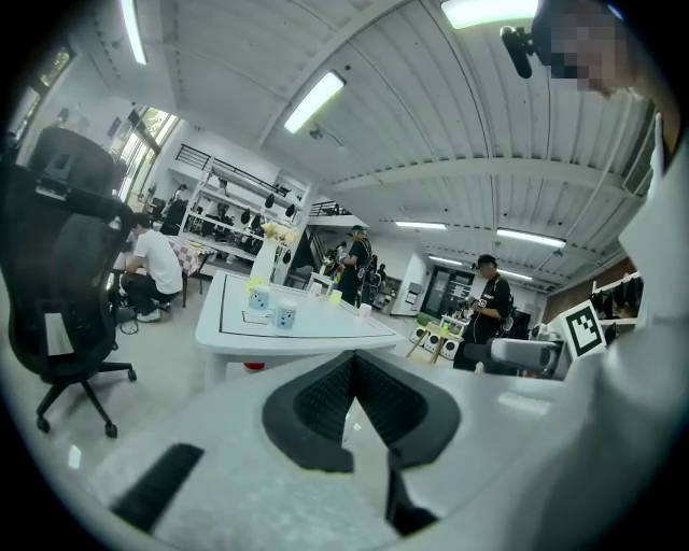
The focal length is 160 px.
Q1. Work out how far the spot at pixel 338,349 is from the spot at pixel 364,152.
(a) 2.91 metres
(b) 0.68 metres
(c) 1.40 metres
(d) 0.33 metres
A1. a

Q2. Which one is less deep in the scene, the spot at pixel 338,349 or the spot at pixel 355,207?
(a) the spot at pixel 338,349
(b) the spot at pixel 355,207
A2. a

Q3. The spot at pixel 481,183 or the spot at pixel 364,152, which one's closer?
(a) the spot at pixel 481,183
(b) the spot at pixel 364,152
A3. a

Q4. Need depth of the spot at pixel 211,263 from the camera.
(a) 1.89 metres
(b) 3.73 metres
(c) 2.66 metres
A4. c

Q5. Which has the larger distance to the camera, the spot at pixel 377,231 or the spot at pixel 375,335?
(a) the spot at pixel 377,231
(b) the spot at pixel 375,335
A5. a

